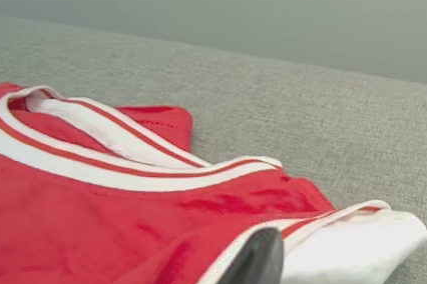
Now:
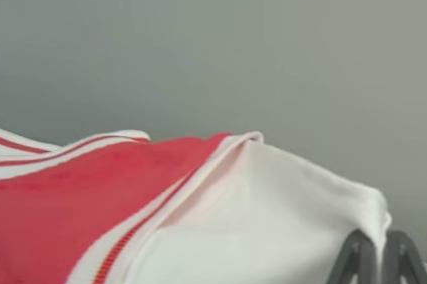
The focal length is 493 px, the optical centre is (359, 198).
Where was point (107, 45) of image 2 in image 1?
out of view
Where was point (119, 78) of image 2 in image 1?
out of view
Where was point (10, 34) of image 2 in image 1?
out of view
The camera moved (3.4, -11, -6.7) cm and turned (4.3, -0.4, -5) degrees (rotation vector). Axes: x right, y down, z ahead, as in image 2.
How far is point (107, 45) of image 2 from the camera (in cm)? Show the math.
Match in image 1: out of view, so can't triangulate
Depth by eye ≈ 61.5 cm
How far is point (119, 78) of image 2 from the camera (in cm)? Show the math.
Match in image 1: out of view, so can't triangulate
Depth by eye ≈ 64.5 cm
